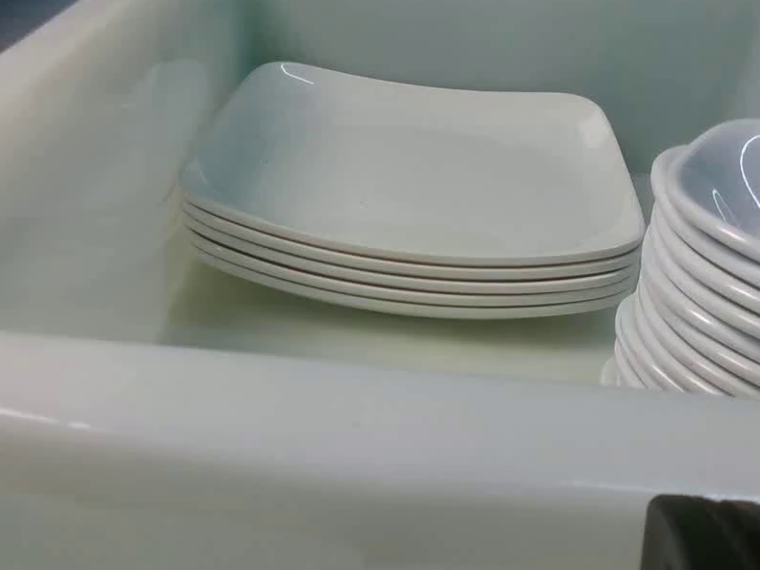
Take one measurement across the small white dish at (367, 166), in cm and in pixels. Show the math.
Physical span ≈ 22.2 cm
Edges: (200, 144), (635, 194)
Apparent span = √((635 - 200)² + (194 - 144)²) = 438 px
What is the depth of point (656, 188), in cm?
24.9
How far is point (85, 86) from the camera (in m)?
0.318
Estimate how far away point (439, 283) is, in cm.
39.1
